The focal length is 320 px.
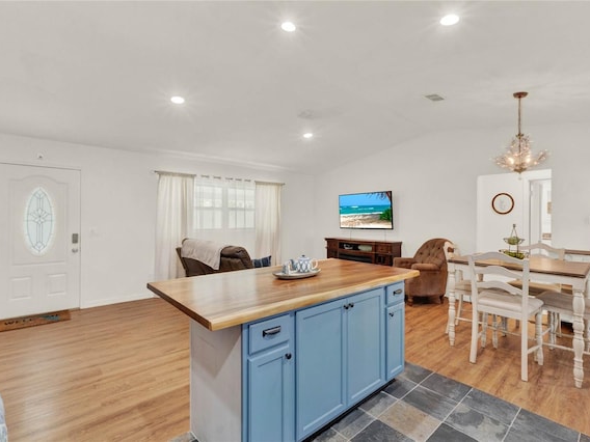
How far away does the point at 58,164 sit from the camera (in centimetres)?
415

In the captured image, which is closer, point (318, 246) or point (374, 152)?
point (374, 152)

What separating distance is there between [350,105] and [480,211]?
9.08 ft

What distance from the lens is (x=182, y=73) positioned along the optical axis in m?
2.73

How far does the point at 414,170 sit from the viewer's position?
18.0 feet

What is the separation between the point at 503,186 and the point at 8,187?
22.5ft

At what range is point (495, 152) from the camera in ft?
15.1

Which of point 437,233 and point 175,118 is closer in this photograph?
point 175,118

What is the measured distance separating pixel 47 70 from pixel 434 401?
12.7ft

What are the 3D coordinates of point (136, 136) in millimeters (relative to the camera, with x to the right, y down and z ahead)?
(-2110, -1128, 4148)

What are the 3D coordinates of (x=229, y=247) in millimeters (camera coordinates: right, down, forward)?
(-760, 302, 3603)

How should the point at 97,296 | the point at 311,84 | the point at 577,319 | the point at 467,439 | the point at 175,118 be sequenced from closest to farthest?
the point at 467,439, the point at 577,319, the point at 311,84, the point at 175,118, the point at 97,296

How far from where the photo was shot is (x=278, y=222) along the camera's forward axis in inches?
256

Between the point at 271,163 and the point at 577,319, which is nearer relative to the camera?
the point at 577,319

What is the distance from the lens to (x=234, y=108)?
3599 mm

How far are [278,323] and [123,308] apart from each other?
144 inches

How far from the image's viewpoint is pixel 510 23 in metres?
2.07

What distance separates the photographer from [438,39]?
91.3 inches

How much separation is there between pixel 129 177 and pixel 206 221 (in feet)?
4.62

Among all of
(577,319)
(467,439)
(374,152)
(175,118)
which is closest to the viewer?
(467,439)

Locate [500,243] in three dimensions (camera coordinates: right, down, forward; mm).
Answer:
(3231, 350, 5036)

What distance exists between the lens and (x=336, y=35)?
7.54 ft

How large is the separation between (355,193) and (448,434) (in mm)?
4871
